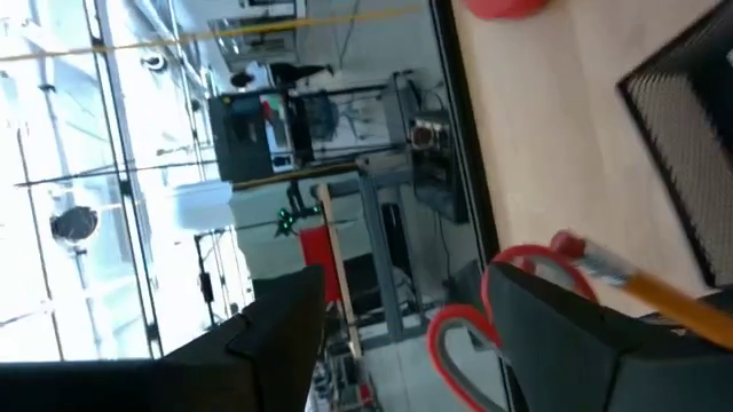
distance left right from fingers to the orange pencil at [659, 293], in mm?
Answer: right by 74
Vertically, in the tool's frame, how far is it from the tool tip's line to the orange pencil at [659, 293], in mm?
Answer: down by 4
